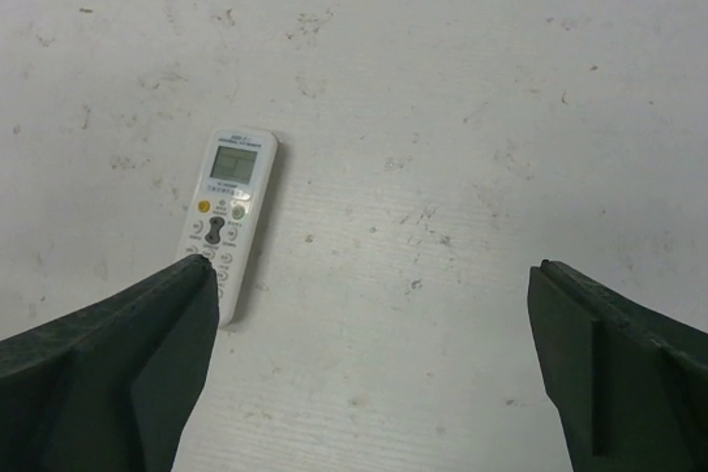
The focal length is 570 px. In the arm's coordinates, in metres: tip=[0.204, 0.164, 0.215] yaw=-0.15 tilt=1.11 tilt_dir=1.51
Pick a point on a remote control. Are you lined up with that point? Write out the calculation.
Remote control: pixel (227, 202)
Going straight down, the gripper lands at: (439, 303)
Gap right in the picture ≈ -0.135 m
Gap up in the picture ≈ 0.066 m
Picture right, in the arm's axes = (cos(yaw), sin(yaw)) = (cos(-0.15), sin(-0.15)) = (0.989, -0.149)
Picture up, in the arm's axes = (-sin(yaw), cos(yaw)) = (0.149, 0.989)
Move = gap right × picture right + gap up × picture up = -0.135 × (0.989, -0.149) + 0.066 × (0.149, 0.989) = (-0.124, 0.085) m
Goal = tip + move = (0.204, 0.164) + (-0.124, 0.085) = (0.080, 0.249) m
Distance to move = √((-0.124)² + 0.085²) = 0.150 m
Lined up (within 0.02 m)? 0.150 ≥ 0.02, so no
